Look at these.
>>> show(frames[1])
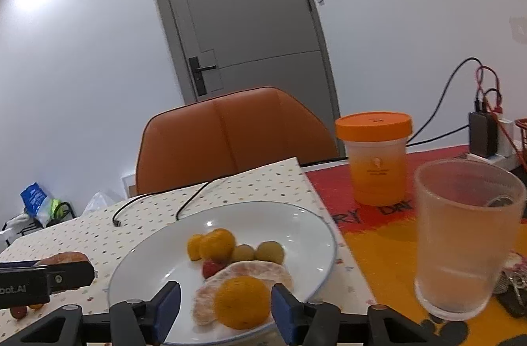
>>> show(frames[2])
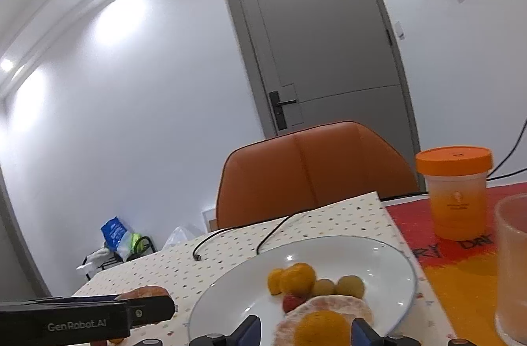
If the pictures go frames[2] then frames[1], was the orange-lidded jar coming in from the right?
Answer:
Yes.
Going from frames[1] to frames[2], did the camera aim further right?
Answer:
No.
